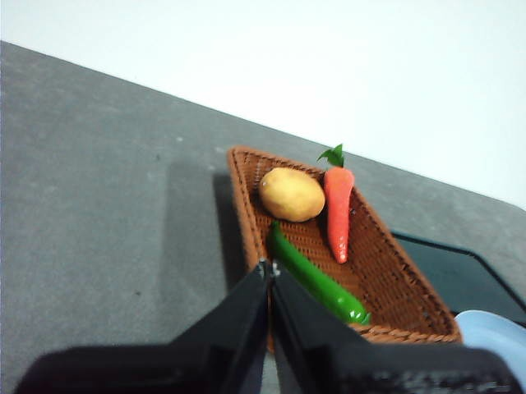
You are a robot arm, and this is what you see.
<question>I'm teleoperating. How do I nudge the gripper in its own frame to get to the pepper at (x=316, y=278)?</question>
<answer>4.3 centimetres to the right, then 12.0 centimetres down, then 19.1 centimetres forward</answer>
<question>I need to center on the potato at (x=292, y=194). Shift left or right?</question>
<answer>right</answer>
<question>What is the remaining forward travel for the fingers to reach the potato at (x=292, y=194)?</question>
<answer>around 30.0 centimetres</answer>
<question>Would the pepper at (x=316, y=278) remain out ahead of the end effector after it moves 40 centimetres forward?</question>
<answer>no</answer>
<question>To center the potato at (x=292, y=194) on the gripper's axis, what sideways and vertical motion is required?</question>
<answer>2.6 centimetres to the right, then 7.7 centimetres down</answer>
